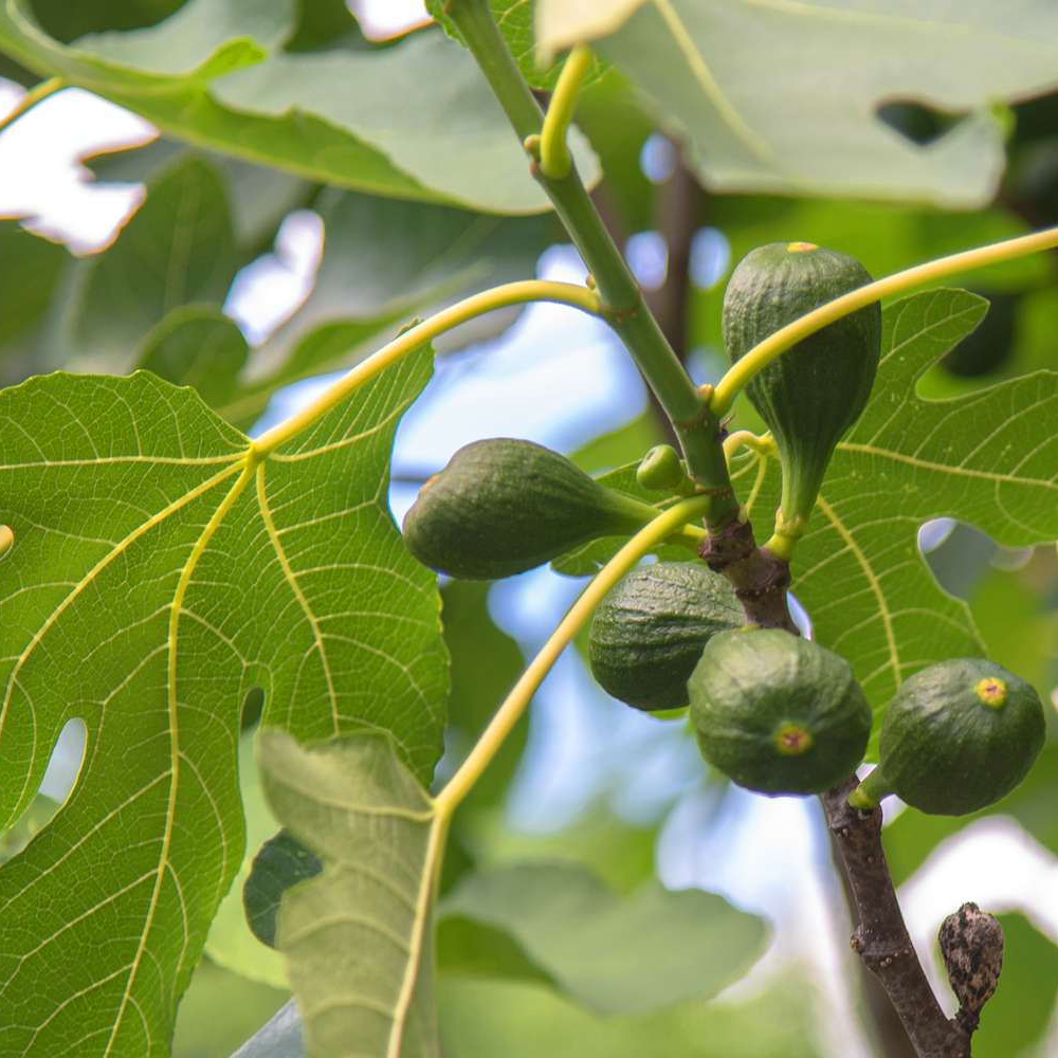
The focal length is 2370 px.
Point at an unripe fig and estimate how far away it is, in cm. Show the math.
Location: (809, 367)
Edges: (794, 243), (803, 523)
Apparent span = √((803 − 794)² + (523 − 243)²) = 280 px
True span ≈ 6.4 cm
Distance = focal length × true span ÷ apparent span = 2370 × 6.4 ÷ 280 = 54.2 cm
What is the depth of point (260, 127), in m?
0.761
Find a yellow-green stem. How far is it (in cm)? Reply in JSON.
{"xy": [914, 281], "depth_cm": 54.5}
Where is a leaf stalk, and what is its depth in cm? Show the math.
Location: (562, 114)
Edges: (547, 178), (579, 44)
Apparent span = √((579 − 547)² + (178 − 44)²) = 138 px
True span ≈ 3.0 cm
Distance = focal length × true span ÷ apparent span = 2370 × 3.0 ÷ 138 = 51.5 cm
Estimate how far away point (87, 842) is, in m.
0.593
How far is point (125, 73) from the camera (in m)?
0.741
